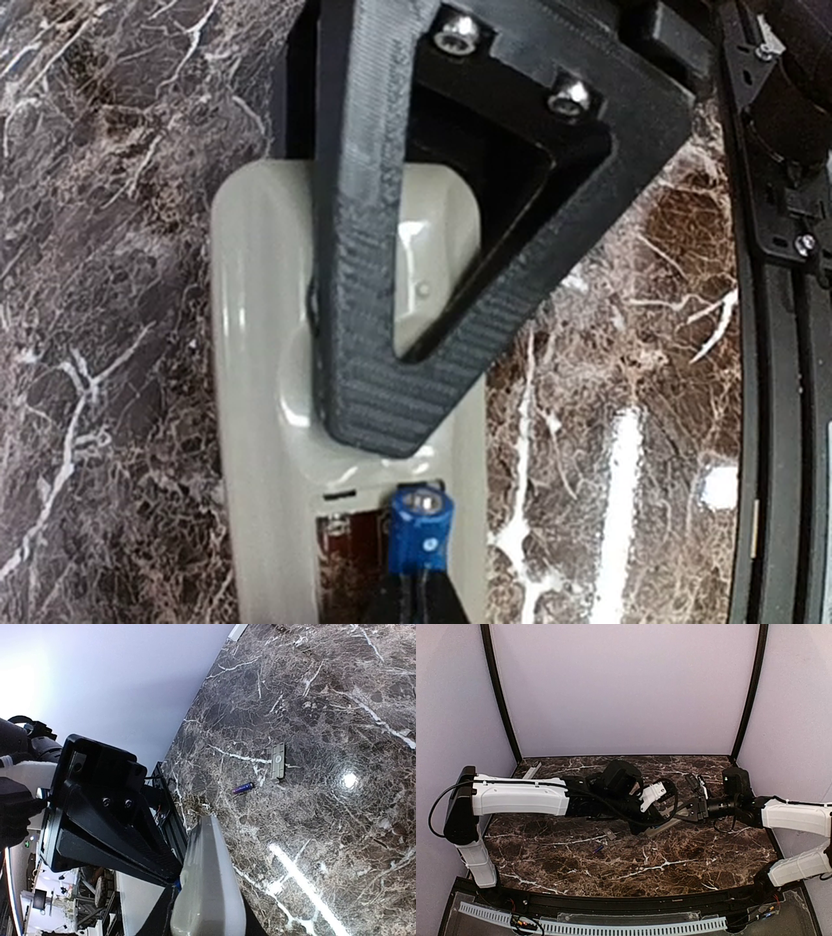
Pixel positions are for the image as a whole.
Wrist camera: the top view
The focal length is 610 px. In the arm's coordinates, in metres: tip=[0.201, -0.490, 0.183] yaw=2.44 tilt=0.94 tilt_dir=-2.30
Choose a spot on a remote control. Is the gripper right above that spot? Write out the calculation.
Remote control: at (267, 433)
Going straight down, the gripper lands at: (416, 595)
Offset right in the image: about -0.023 m
Offset up in the image: about 0.025 m
Image right, in the arm's axes = (cos(yaw), sin(yaw)) = (cos(2.44), sin(2.44)) = (-0.764, 0.645)
Image up, in the arm's axes = (-sin(yaw), cos(yaw)) = (-0.645, -0.764)
Move = offset right * image right + offset up * image up = -0.023 * (-0.764, 0.645) + 0.025 * (-0.645, -0.764) = (0.001, -0.034) m
Target = tip + move = (0.201, -0.490) + (0.001, -0.034) = (0.202, -0.524) m
Length of the move = sqrt(0.001^2 + (-0.034)^2) = 0.034 m
Lined up (within 0.02 m)? 0.034 >= 0.02, so no
